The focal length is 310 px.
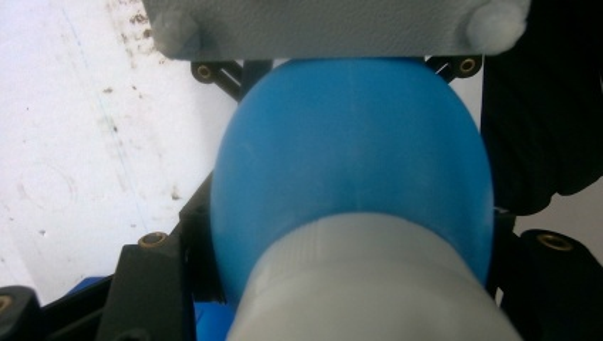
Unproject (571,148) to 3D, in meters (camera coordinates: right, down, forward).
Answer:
(0.266, -0.022, 0.302)

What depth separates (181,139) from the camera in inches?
10.15

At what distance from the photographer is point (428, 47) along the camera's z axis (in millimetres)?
75

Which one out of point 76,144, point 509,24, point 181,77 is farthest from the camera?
point 76,144

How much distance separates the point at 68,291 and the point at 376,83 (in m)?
0.364

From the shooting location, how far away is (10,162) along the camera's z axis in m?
0.283

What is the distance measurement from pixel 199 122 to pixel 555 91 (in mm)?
329

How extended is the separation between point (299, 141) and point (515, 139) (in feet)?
1.052

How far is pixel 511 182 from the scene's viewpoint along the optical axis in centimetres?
32.4

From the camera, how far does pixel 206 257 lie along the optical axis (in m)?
0.092

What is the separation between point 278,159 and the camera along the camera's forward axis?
0.076 meters

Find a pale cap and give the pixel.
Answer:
(370, 283)

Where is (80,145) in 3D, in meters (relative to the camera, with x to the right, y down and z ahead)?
(-0.195, -0.022, 0.269)

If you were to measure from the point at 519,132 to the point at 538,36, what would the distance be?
9.1cm

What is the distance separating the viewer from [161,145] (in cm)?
26.1

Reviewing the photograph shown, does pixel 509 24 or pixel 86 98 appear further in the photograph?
pixel 86 98

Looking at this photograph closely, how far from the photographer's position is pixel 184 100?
24.6 centimetres

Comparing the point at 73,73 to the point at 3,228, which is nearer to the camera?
the point at 73,73
